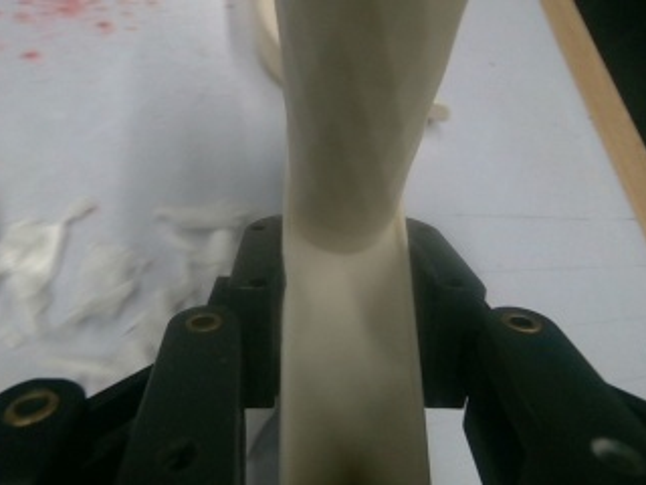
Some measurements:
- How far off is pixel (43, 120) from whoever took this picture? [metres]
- About 0.150 metres
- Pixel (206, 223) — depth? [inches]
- About 6.4 inches
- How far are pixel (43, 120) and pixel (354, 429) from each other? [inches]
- About 5.9 inches
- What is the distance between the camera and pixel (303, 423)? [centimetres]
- About 7.4 centimetres
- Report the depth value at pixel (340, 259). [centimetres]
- About 9.3 centimetres
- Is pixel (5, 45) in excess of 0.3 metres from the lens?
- No
